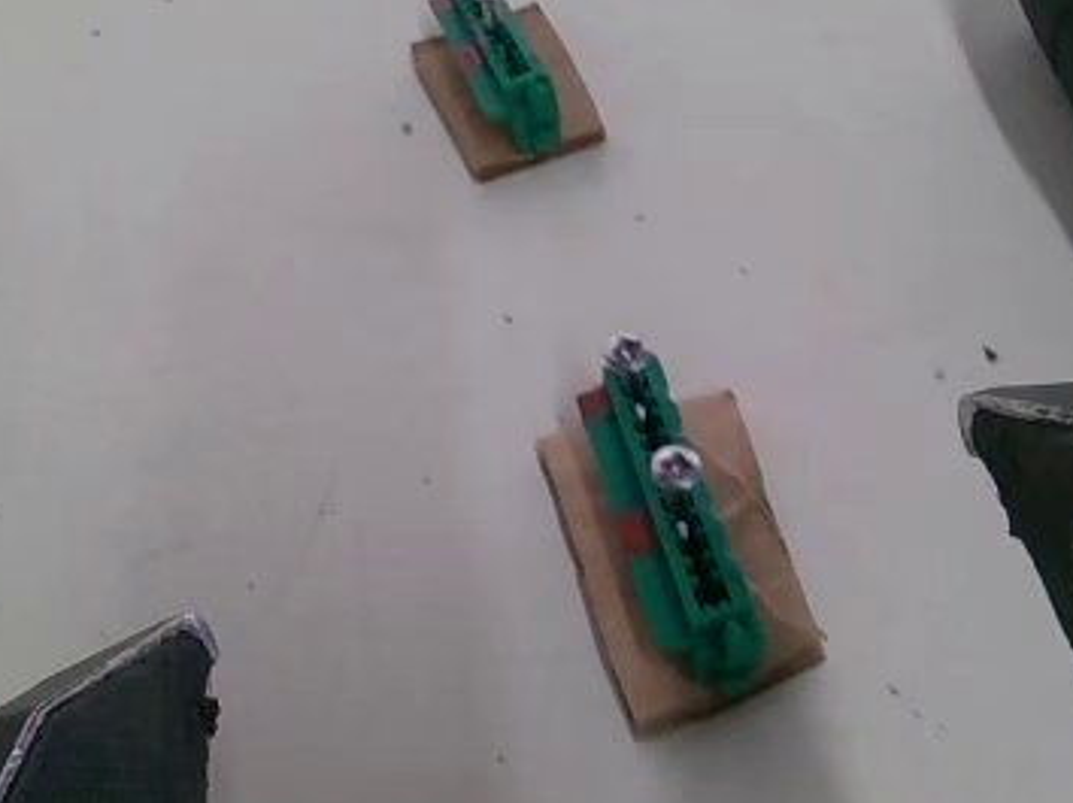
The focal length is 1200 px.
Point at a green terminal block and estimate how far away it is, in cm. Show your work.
Position in the image: (692, 589)
Endpoints: (603, 360), (733, 690)
Size in the image = √((733 − 603)² + (690 − 360)²) = 355 px
Physical size ≈ 4.6 cm
Depth = focal length × physical size / size in the image = 1200 × 4.6 / 355 = 15.5 cm
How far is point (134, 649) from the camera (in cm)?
9.4
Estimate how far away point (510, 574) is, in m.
0.163
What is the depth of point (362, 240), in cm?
19.4
